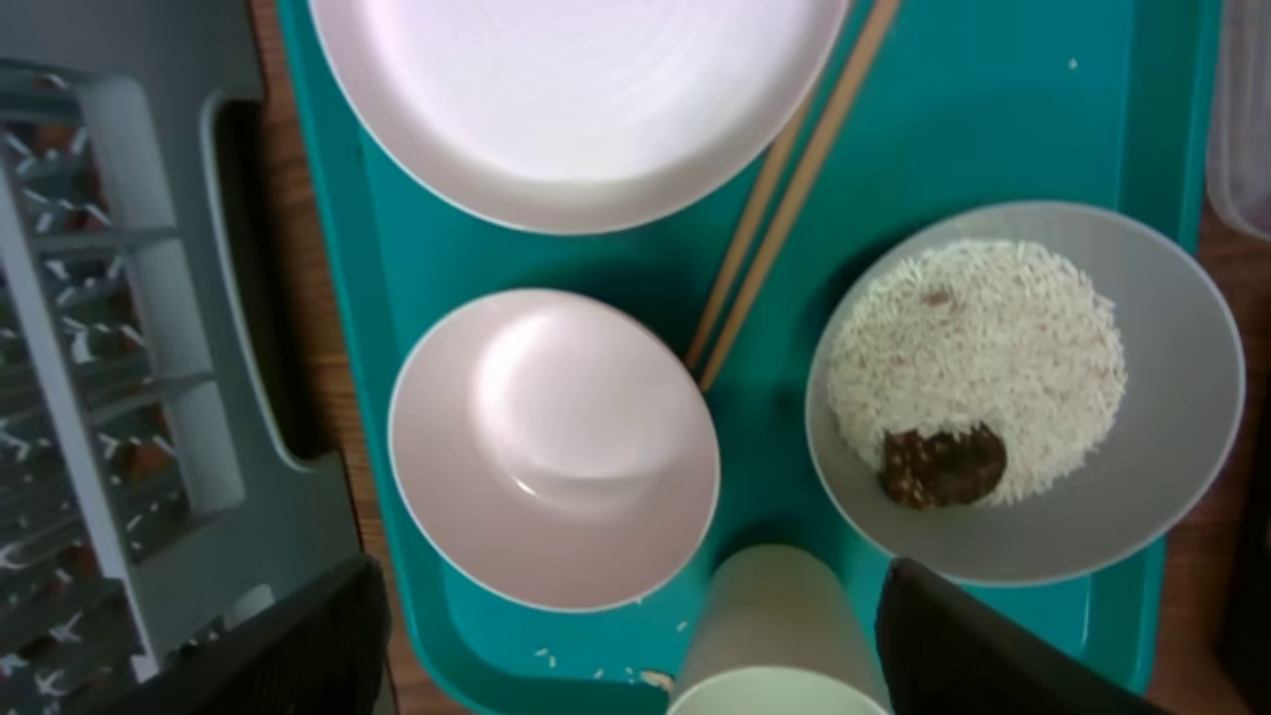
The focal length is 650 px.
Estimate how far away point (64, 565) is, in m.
0.23
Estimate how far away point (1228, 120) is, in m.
0.20
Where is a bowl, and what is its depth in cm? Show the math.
Position in the image: (1035, 543)
Opposite edges: (1025, 203), (1025, 584)
Apparent span = 584 − 203 = 381 px
True span ≈ 11.9 cm
Depth = focal length × true span ÷ apparent span = 650 × 11.9 ÷ 381 = 20.3 cm
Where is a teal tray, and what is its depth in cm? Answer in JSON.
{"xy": [1035, 100], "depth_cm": 21.0}
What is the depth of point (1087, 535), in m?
0.20
